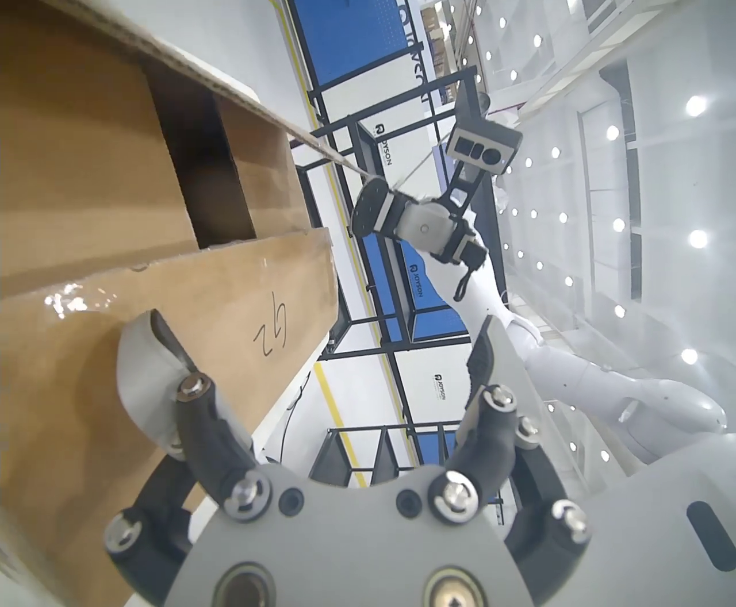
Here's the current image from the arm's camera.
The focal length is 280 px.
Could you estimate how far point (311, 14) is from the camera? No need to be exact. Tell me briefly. Roughly 2.4 metres.
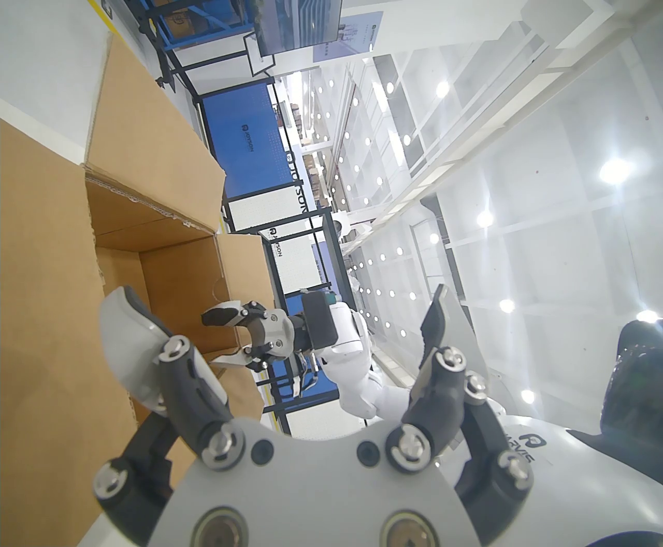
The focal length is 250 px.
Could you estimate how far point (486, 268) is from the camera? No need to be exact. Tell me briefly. Roughly 4.5 metres.
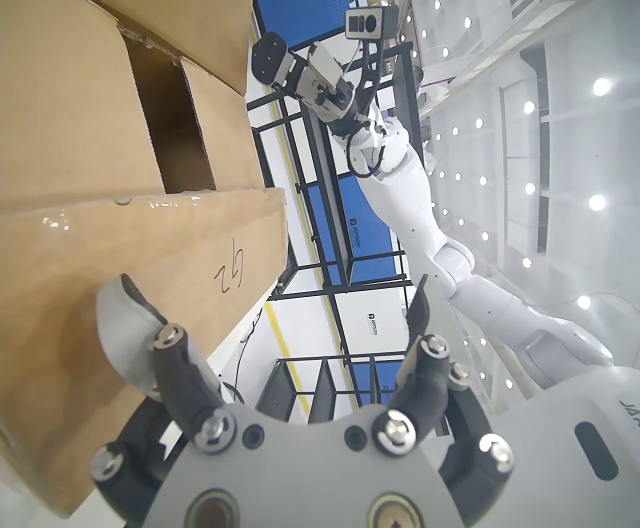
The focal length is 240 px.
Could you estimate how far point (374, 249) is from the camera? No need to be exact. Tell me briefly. Roughly 3.1 metres.
